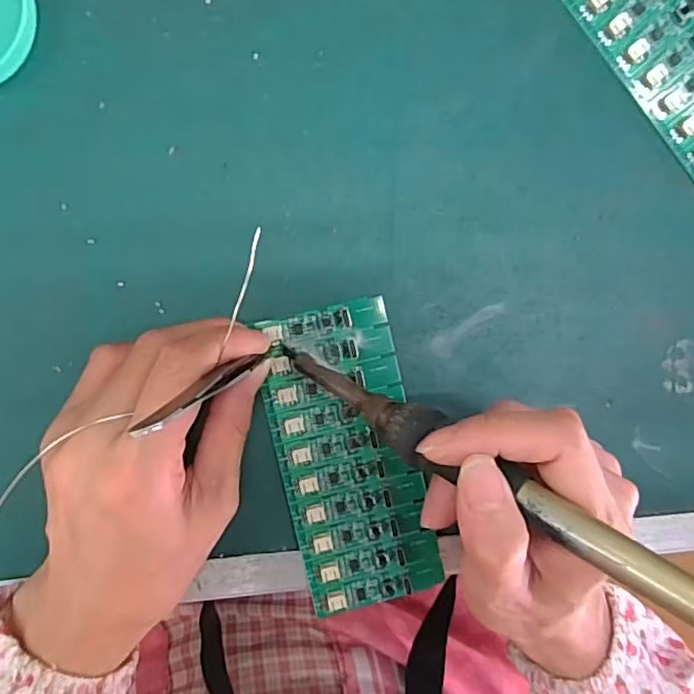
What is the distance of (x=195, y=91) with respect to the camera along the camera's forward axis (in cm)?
26.4

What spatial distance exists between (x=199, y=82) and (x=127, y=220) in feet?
0.220

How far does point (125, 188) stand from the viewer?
26.5 cm

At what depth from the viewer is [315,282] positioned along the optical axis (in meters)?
0.276

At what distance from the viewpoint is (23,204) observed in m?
0.261

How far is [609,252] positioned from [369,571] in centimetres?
19.0

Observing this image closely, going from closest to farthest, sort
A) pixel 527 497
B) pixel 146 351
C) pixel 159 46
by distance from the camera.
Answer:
1. pixel 527 497
2. pixel 146 351
3. pixel 159 46

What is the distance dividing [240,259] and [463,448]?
13.5 centimetres

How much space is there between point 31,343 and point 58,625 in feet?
0.386

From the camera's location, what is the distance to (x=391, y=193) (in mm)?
275

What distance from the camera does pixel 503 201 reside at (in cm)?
28.0

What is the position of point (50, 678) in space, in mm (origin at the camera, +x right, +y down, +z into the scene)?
(-110, 123, 226)

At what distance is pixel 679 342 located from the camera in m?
0.294

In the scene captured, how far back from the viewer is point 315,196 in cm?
27.2

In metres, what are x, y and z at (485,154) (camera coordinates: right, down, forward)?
(0.064, -0.089, 0.279)

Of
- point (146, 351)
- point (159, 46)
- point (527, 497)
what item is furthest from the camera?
point (159, 46)

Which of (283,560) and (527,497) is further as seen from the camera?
(283,560)

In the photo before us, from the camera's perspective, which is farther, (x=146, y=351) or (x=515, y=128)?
(x=515, y=128)

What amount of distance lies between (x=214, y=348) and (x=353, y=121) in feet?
0.410

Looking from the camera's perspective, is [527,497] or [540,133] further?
[540,133]

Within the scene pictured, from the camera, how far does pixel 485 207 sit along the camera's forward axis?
0.920 ft

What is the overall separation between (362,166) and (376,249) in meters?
0.037

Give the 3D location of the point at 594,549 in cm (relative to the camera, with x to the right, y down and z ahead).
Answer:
(7.5, 6.1, 18.1)
